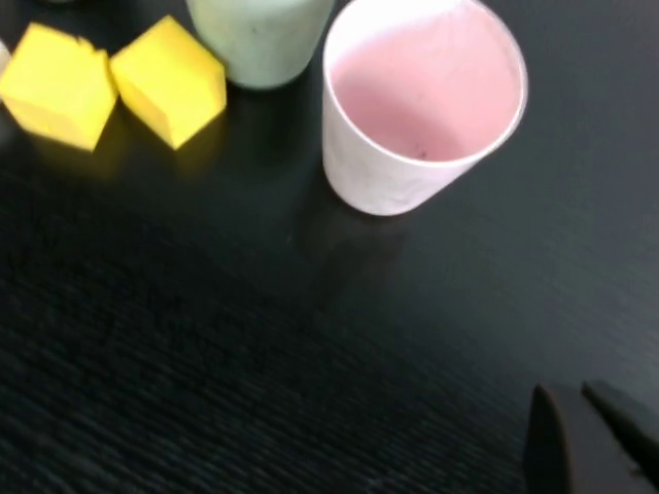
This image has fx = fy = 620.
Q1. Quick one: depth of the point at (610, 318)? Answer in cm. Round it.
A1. 31

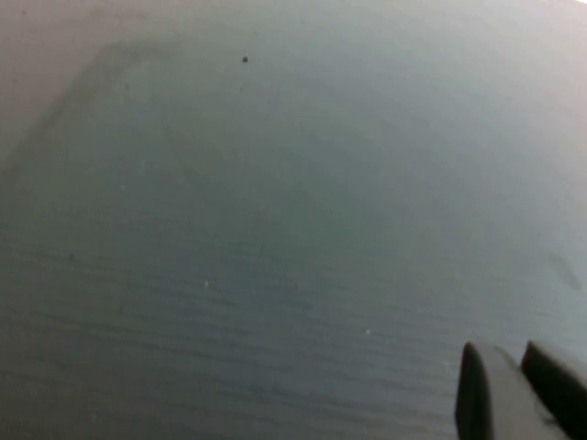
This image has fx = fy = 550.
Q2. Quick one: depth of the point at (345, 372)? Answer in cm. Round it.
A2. 14

